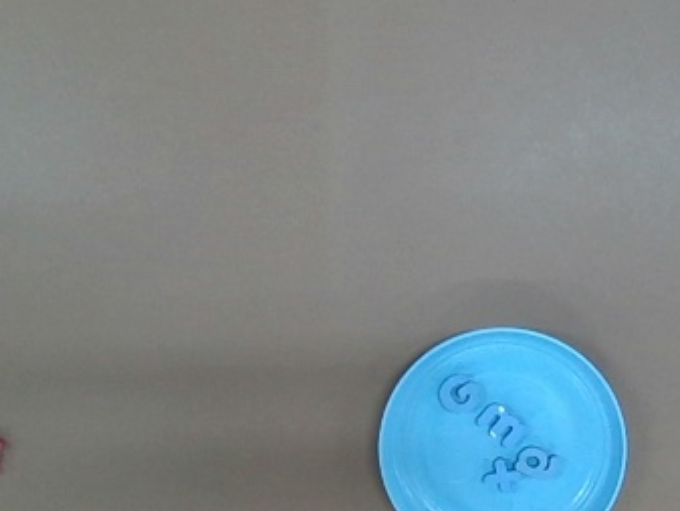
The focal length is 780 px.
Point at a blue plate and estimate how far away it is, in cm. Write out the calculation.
Pixel: (505, 437)
Opposite edges: (380, 449), (626, 449)
Apparent size = 626 - 380 = 246 px
Physical size ~ 19.7 cm
Distance from the camera = focal length * physical size / apparent size = 780 * 19.7 / 246 = 62.5 cm
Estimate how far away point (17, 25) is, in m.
0.63
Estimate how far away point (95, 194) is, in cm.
63.8
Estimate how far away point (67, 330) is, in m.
0.65
